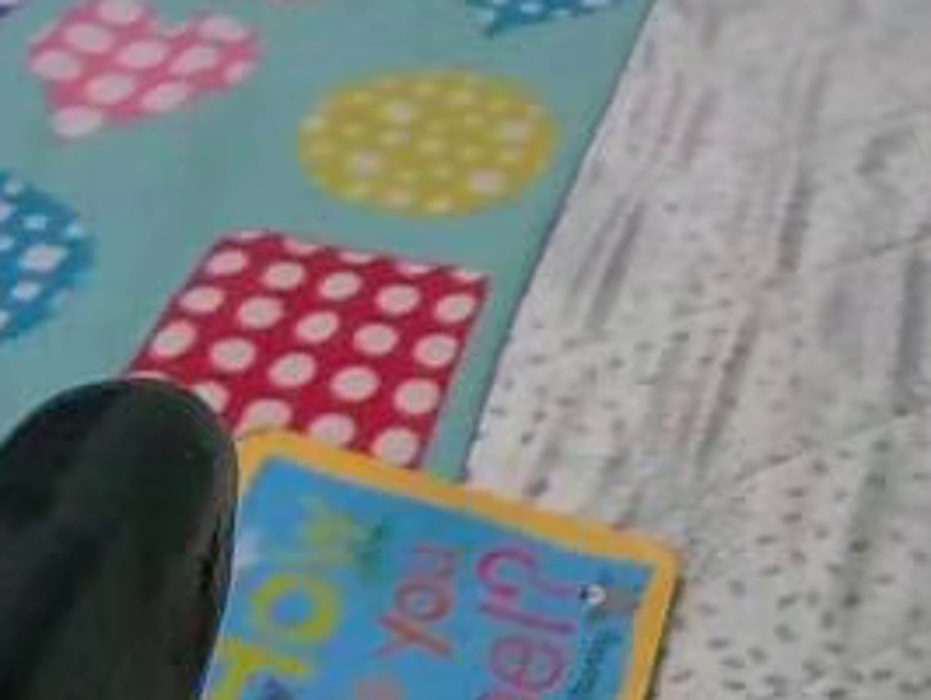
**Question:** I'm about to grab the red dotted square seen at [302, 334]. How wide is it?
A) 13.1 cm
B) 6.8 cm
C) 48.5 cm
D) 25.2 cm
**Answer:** A

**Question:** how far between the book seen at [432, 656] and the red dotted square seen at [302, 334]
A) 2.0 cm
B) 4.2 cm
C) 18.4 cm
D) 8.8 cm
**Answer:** C

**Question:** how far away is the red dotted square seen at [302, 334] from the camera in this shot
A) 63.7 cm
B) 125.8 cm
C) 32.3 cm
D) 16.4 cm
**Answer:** A

